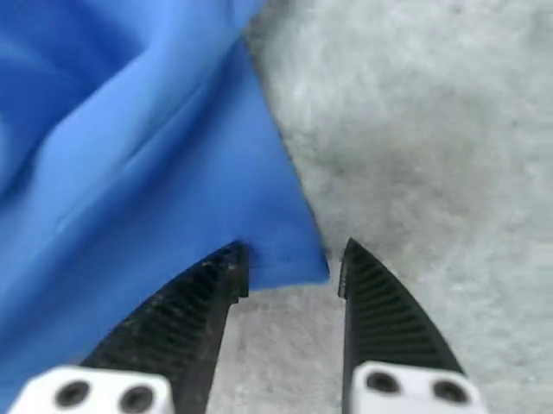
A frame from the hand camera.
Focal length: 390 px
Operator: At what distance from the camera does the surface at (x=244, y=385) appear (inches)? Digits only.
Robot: 6.9
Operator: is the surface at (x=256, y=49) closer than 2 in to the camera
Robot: No
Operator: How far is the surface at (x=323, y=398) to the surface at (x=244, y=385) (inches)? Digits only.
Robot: 1.5
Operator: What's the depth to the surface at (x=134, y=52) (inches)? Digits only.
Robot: 3.6
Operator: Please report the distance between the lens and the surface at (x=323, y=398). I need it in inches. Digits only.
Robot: 7.1
